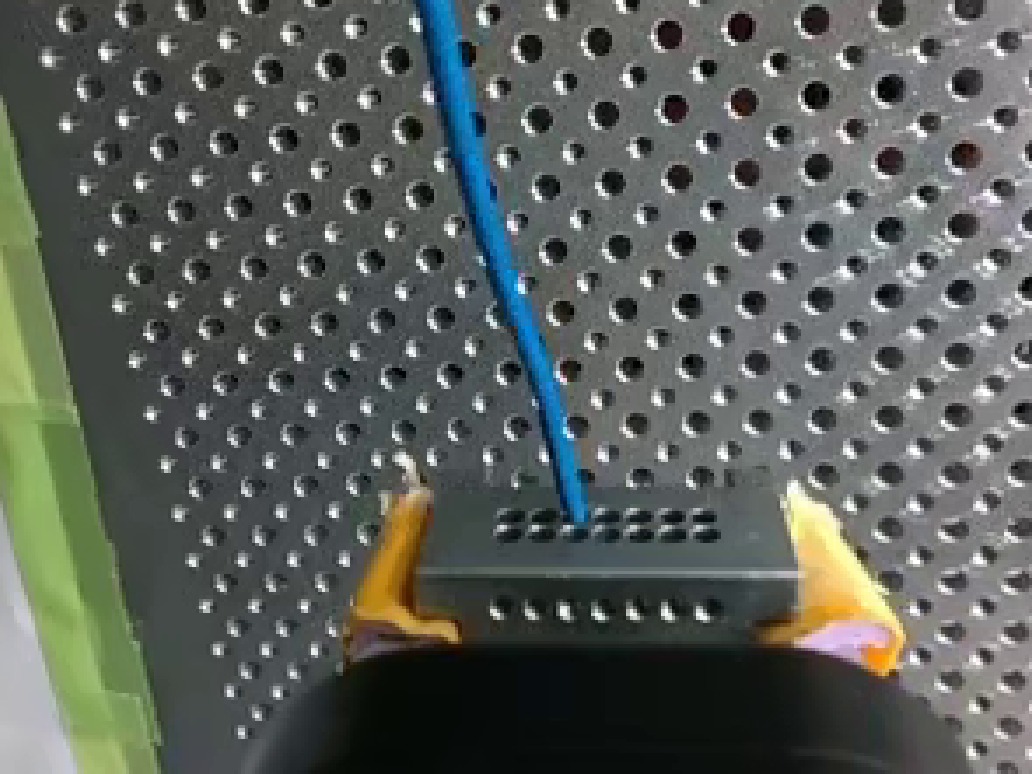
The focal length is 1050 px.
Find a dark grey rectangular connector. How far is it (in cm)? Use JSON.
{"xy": [676, 572], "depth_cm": 11.0}
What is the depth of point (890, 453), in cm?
33.6
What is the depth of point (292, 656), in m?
0.41
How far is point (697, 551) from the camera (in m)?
0.11
